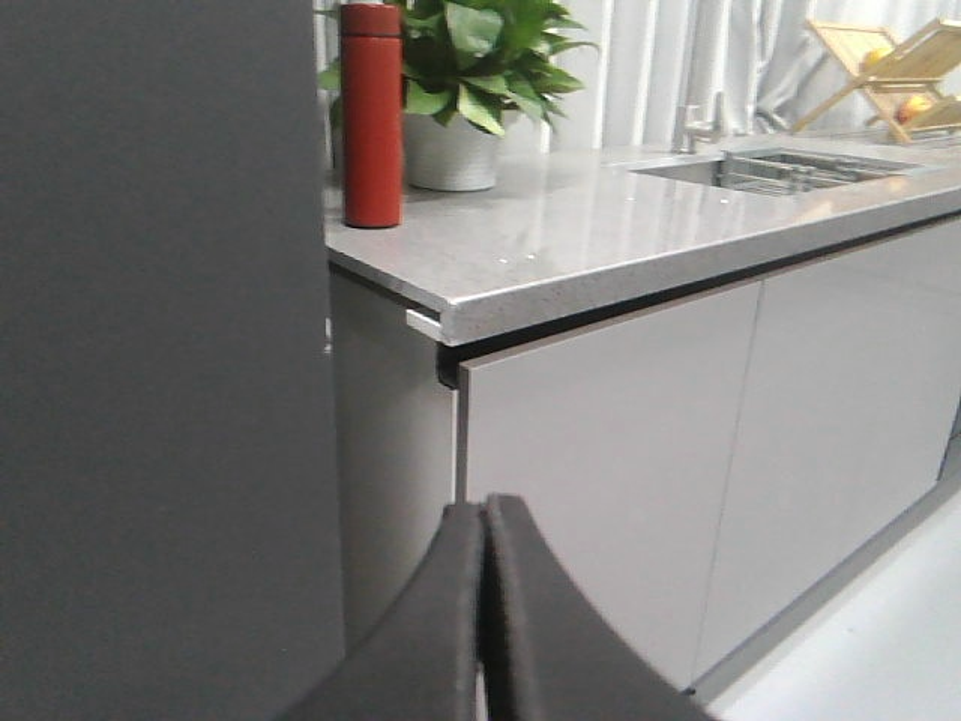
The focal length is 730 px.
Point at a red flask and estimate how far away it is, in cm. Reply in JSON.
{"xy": [371, 113], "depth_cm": 83.0}
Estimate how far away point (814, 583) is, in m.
1.535
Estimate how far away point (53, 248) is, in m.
0.408
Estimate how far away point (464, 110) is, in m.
0.982
